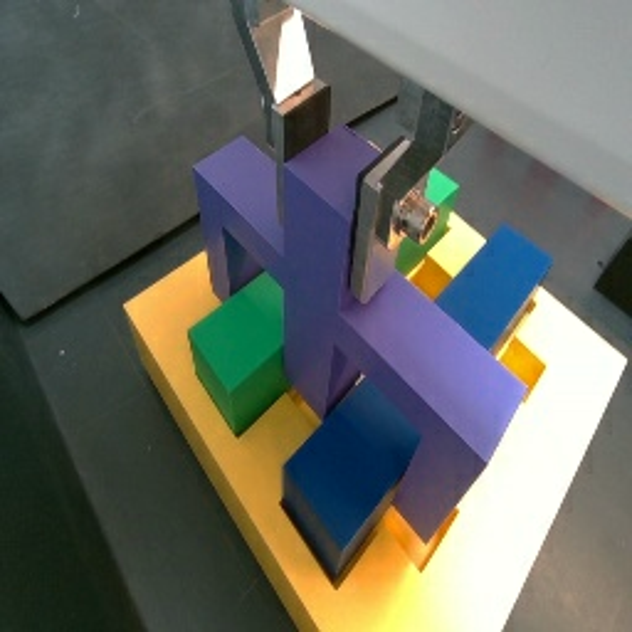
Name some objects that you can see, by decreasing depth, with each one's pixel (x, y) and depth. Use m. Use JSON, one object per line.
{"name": "green block", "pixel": [440, 191], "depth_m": 0.265}
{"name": "blue block", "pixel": [490, 295], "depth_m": 0.226}
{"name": "green block", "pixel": [238, 349], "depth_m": 0.189}
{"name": "yellow base board", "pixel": [477, 573], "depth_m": 0.177}
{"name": "blue block", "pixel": [344, 477], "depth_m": 0.162}

